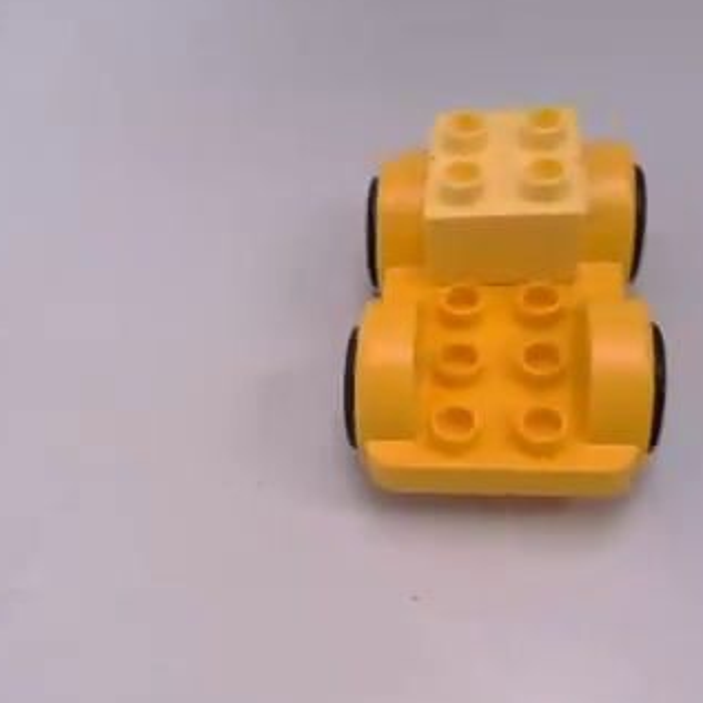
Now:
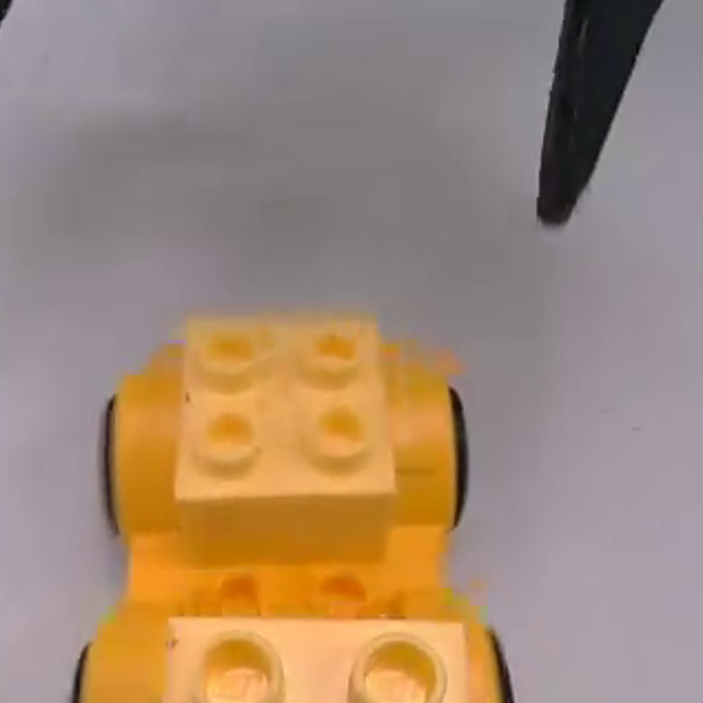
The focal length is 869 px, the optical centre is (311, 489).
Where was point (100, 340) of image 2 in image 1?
[365, 165]
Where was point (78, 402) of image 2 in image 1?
[348, 208]
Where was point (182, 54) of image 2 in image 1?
out of view
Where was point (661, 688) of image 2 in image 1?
out of view
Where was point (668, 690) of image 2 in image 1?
out of view
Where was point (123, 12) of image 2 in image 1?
out of view
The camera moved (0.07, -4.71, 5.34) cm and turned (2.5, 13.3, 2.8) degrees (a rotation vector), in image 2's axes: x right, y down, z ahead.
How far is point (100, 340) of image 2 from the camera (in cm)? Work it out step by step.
Same point in image 1: (365, 165)
Lens distortion: small
Corrected for the turn = (365, 165) rotated by (-2.5, -13.3, -2.8) degrees = (147, 206)
Parallax in y = 206 − 340 = -134 px
Pixels from centre = 206 − 489 = -283 px
Depth = (focal length × move down − pixels from centre × move ahead) ÷ parallax = (869 × (-4.71) − (-283) × 5.34) ÷ (-134) = (-4092.99 − (-1511.22)) ÷ (-134) = -2581.77 ÷ (-134) = 19.3 cm
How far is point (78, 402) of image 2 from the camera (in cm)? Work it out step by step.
Same point in image 1: (348, 208)
Lens distortion: small
Corrected for the turn = (348, 208) rotated by (-2.5, -13.3, -2.8) degrees = (132, 248)
Parallax in y = 248 − 402 = -154 px
Pixels from centre = 248 − 489 = -241 px
Depth = (focal length × move down − pixels from centre × move ahead) ÷ parallax = (869 × (-4.71) − (-241) × 5.34) ÷ (-154) = (-4092.99 − (-1286.94)) ÷ (-154) = -2806.05 ÷ (-154) = 18.2 cm
